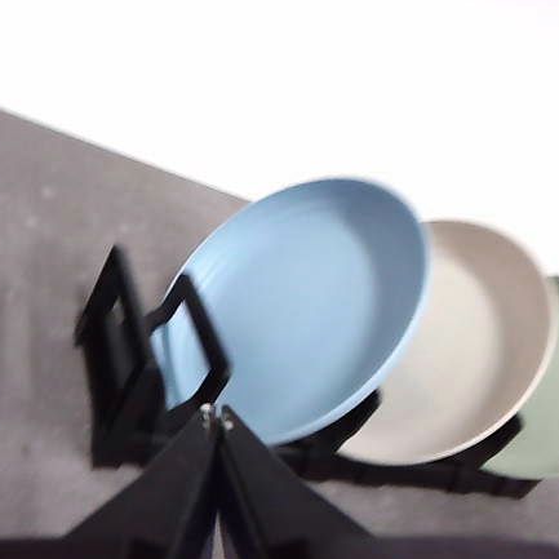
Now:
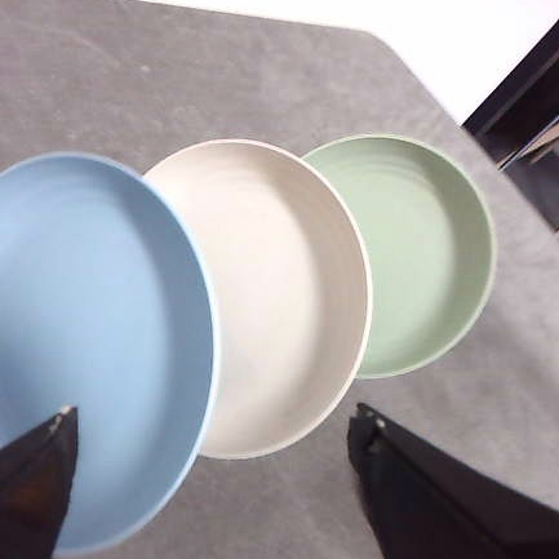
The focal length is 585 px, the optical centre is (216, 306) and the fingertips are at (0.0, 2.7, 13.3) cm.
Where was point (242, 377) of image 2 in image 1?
[416, 406]
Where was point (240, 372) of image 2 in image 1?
[415, 402]
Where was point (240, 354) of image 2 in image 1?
[418, 385]
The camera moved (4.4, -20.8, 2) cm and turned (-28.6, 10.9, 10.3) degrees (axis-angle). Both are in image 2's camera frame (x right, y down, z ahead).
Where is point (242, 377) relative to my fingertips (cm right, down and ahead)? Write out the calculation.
Match in image 1: (416, 406)
Lens distortion: small
With the camera's turn undone = (416, 406) rotated by (28.6, -10.9, -10.3) degrees = (291, 80)
Disparity in y = 80 - 377 = -297 px
Pixels from centre = 80 - 306 = -226 px
Depth = (focal length * move down - pixels from centre * move ahead) / disparity = (585 * (-20.8) - (-226) * 2) / (-297) = (-12168 - (-452)) / (-297) = -11716 / (-297) = 39.4 cm
Right of the camera = (x - centre x) * depth / focal length = (242 - 216) * 39.4 / 585 = 1.8 cm
Down from the camera = (y - centre y) * depth / focal length = (377 - 306) * 39.4 / 585 = 4.8 cm
From the fingertips = (right, down, depth) - fingertips = (1.8, 4.8, 39.4) - (0.0, 2.7, 13.3) = (1.8, 2.1, 26.1) cm
Would the fingertips close on that exact spot? no
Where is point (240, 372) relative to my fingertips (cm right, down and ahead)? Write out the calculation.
Match in image 1: (415, 402)
Lens distortion: small
With the camera's turn undone = (415, 402) rotated by (28.6, -10.9, -10.3) degrees = (290, 76)
Disparity in y = 76 - 372 = -296 px
Pixels from centre = 76 - 306 = -230 px
Depth = (focal length * move down - pixels from centre * move ahead) / disparity = (585 * (-20.8) - (-230) * 2) / (-296) = (-12168 - (-460)) / (-296) = -11708 / (-296) = 39.6 cm
Right of the camera = (x - centre x) * depth / focal length = (240 - 216) * 39.6 / 585 = 1.6 cm
Down from the camera = (y - centre y) * depth / focal length = (372 - 306) * 39.6 / 585 = 4.5 cm
From the fingertips = (right, down, depth) - fingertips = (1.6, 4.5, 39.6) - (0.0, 2.7, 13.3) = (1.6, 1.8, 26.3) cm
Would the fingertips close on that exact spot? no
